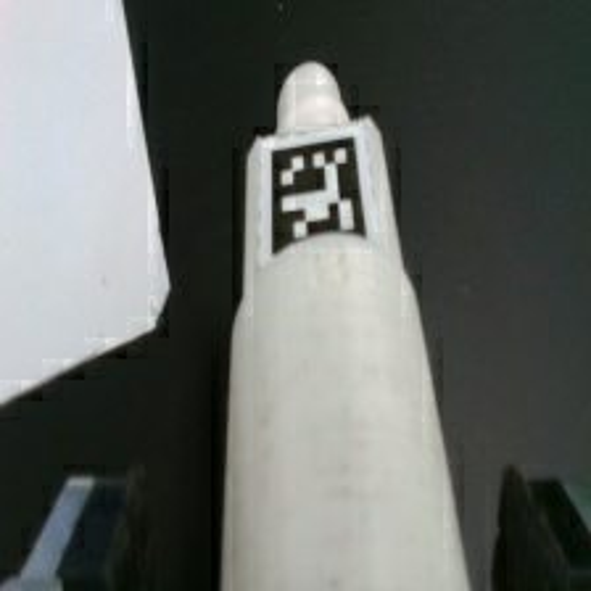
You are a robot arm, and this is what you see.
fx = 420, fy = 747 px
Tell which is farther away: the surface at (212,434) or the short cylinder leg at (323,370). Given the surface at (212,434) and the short cylinder leg at (323,370), the farther one from the lens is the surface at (212,434).
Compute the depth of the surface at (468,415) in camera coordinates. In this image, the depth of the surface at (468,415) is roughly 0.112 metres.
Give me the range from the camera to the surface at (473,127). The range from the camera to the surface at (473,127) is 0.150 metres.
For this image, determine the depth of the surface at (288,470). The surface at (288,470) lies at roughly 0.061 metres from the camera.
